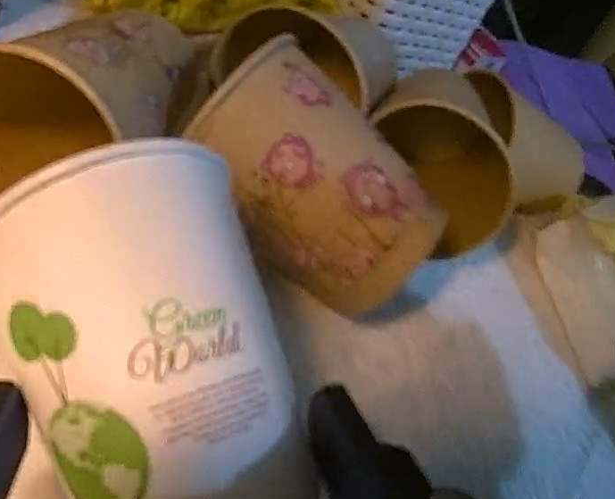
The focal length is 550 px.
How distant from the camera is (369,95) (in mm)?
207

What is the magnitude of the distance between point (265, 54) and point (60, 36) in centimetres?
6.4

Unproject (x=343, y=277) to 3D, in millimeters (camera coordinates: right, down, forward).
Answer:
(12, 9, 180)

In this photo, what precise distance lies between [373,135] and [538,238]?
15.6 cm

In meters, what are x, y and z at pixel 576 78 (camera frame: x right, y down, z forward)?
(0.253, -0.150, 0.439)

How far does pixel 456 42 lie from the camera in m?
0.320

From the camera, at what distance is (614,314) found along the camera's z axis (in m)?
0.248

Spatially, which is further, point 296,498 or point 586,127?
point 586,127

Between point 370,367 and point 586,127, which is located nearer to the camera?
point 370,367

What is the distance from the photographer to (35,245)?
3.87 inches

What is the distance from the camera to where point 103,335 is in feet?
0.316

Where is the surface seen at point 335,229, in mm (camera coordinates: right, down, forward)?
(9, -6, 173)

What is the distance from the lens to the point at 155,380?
9.6 cm

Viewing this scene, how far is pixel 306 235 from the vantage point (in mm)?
174

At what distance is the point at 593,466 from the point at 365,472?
0.679 feet

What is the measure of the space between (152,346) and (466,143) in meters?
0.183

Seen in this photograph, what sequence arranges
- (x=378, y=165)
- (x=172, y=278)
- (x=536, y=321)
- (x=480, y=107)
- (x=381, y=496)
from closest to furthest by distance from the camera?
(x=381, y=496) → (x=172, y=278) → (x=378, y=165) → (x=480, y=107) → (x=536, y=321)

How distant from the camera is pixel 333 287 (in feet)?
0.604

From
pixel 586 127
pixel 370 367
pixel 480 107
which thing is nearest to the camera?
pixel 370 367

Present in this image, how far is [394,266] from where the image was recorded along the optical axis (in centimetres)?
17.6

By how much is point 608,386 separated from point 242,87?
0.246 meters

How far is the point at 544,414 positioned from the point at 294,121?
0.176m
